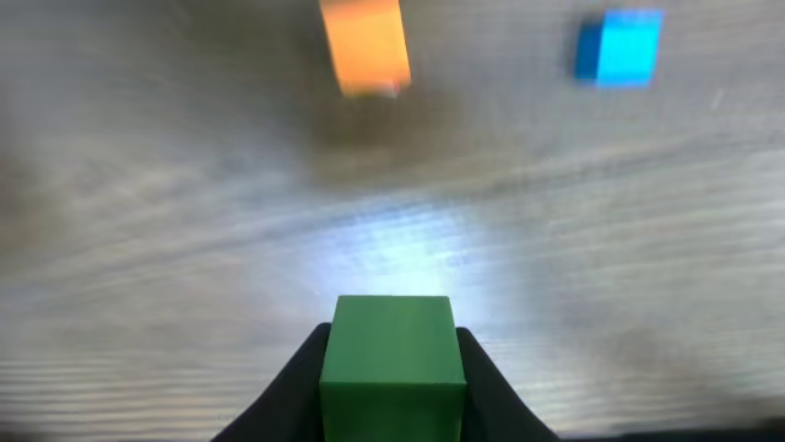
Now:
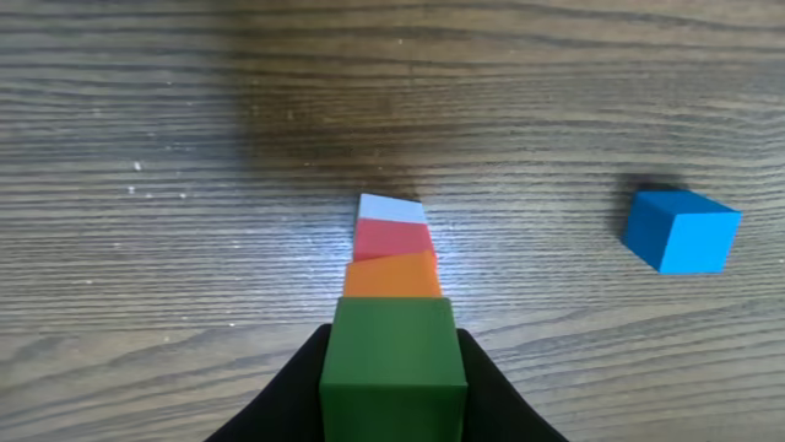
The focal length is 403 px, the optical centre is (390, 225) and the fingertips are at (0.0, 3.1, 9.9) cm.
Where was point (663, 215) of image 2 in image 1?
[594, 29]
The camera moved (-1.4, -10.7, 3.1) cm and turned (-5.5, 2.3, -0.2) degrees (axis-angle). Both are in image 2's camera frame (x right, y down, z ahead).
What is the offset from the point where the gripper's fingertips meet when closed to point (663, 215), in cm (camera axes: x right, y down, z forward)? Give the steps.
Same point in image 1: (594, 29)
Lens distortion: small
With the camera's turn undone = (594, 29) rotated by (5.5, -2.3, 0.2) degrees = (585, -16)
Disparity in y = -16 - 215 = -231 px
Pixels from centre = -16 - 225 = -241 px
Depth = (focal length * move down - pixels from centre * move ahead) / disparity = (403 * (-10.7) - (-241) * 3.1) / (-231) = (-4312.1 - (-747.1)) / (-231) = -3565 / (-231) = 15.4 cm
Right of the camera = (x - centre x) * depth / focal length = (663 - 390) * 15.4 / 403 = 10.4 cm
Down from the camera = (y - centre y) * depth / focal length = (215 - 225) * 15.4 / 403 = -0.4 cm
Offset = (right, down, depth) - fingertips = (10.4, -0.4, 15.4) - (0.0, 3.1, 9.9) = (10.4, -3.5, 5.5) cm
Between the fingers? no
